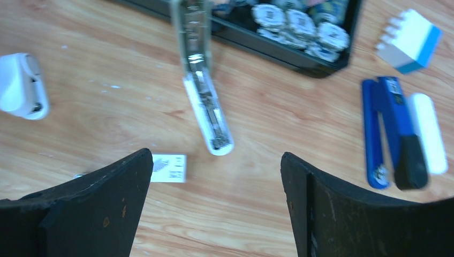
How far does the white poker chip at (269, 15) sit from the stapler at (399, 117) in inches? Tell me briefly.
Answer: 7.9 in
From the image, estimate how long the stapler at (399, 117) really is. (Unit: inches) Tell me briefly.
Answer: Roughly 4.9 in at its longest.
